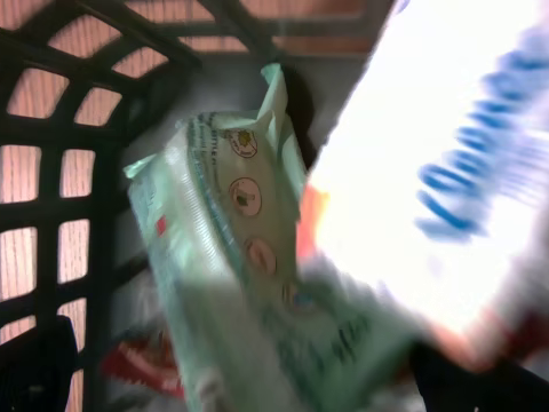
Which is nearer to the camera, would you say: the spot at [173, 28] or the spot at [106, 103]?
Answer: The spot at [173, 28]
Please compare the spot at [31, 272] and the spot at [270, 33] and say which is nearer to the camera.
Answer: The spot at [270, 33]
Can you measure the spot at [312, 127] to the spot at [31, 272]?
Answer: Approx. 114 mm
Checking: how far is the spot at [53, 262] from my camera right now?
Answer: Approx. 135 mm
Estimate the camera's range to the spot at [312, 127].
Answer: Approx. 126 mm
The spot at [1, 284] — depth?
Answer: Approx. 119 mm
